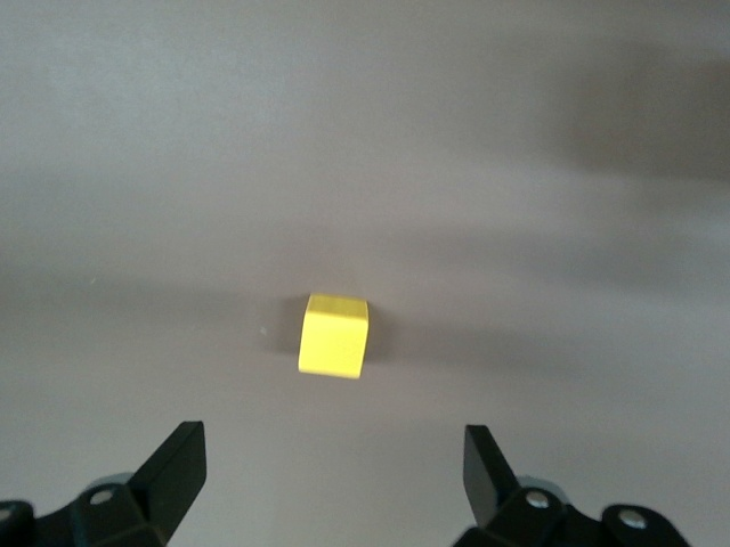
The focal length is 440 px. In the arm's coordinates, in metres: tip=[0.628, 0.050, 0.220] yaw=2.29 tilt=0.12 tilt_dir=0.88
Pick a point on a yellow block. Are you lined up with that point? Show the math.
Yellow block: pixel (335, 319)
Where the gripper would land: (347, 283)
Offset right in the picture ≈ -0.008 m
Offset up in the picture ≈ -0.015 m
Picture right, in the arm's axes = (cos(yaw), sin(yaw)) = (cos(2.29), sin(2.29)) = (-0.659, 0.752)
Picture up, in the arm's axes = (-sin(yaw), cos(yaw)) = (-0.752, -0.659)
Move = offset right × picture right + offset up × picture up = -0.008 × (-0.659, 0.752) + (-0.015) × (-0.752, -0.659) = (0.017, 0.004) m
Target = tip + move = (0.628, 0.050) + (0.017, 0.004) = (0.645, 0.054) m
Length of the move = √(0.017² + 0.004²) = 0.017 m
Lined up (within 0.02 m)? 0.017 < 0.02, so yes
